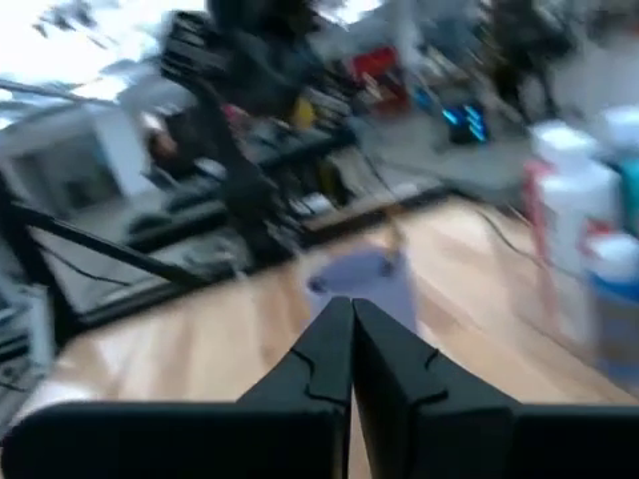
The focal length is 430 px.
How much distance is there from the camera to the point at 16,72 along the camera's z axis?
4.562m

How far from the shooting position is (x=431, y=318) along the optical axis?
0.458 m

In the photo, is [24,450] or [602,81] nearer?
[24,450]

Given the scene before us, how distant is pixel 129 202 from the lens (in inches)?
202.70

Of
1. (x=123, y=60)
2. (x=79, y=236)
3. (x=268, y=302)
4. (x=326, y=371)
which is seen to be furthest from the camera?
(x=123, y=60)

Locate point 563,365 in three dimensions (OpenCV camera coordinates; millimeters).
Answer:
(193, 100, 342)

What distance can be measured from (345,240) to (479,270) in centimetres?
29.2

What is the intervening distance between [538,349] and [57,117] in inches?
220.08

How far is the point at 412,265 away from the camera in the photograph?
595mm

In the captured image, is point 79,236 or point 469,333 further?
point 79,236

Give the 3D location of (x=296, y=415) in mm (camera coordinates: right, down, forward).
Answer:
(-2, 15, 35)

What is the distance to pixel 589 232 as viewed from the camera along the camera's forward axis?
311 mm

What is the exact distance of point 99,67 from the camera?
4.702 metres

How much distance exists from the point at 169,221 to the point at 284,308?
0.609 meters

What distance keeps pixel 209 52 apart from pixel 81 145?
5.321 meters

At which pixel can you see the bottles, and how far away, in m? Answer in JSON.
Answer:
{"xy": [610, 212], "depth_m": 0.309}

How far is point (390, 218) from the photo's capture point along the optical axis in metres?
0.799

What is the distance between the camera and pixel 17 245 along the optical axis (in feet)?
2.194
